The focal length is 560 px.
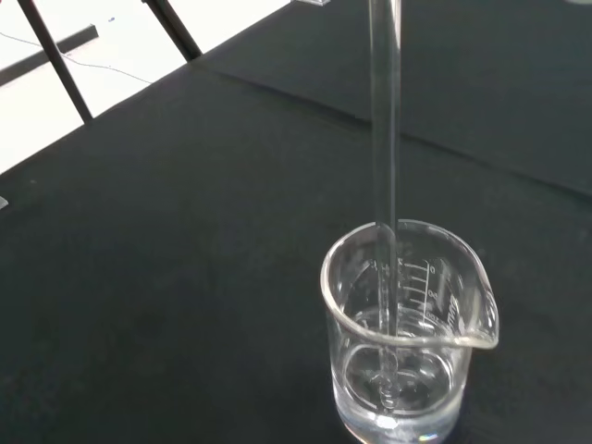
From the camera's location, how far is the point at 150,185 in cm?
44.1

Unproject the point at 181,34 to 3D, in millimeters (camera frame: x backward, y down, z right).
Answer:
(-595, -197, -122)

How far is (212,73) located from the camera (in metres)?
0.56

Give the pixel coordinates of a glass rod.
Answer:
[385,185]

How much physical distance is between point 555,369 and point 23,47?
2140 millimetres

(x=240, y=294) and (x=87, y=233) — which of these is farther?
(x=87, y=233)

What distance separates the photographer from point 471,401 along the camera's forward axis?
0.958 ft

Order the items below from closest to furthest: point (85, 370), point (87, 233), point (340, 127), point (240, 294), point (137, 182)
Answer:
point (85, 370), point (240, 294), point (87, 233), point (137, 182), point (340, 127)

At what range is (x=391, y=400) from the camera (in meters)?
0.25

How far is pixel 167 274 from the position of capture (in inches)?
14.65

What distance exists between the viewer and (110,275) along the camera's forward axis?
0.38 m

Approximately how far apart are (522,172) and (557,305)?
12.2 cm

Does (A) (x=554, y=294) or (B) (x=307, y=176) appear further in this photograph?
(B) (x=307, y=176)

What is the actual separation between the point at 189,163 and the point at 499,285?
253 millimetres

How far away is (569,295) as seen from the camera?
13.17 inches

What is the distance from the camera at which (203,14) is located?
2264 millimetres

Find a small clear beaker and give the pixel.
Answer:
[404,335]

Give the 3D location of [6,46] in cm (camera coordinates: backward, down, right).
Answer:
(-196.0, -60.7, -100.6)

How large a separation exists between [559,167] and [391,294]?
0.697 feet
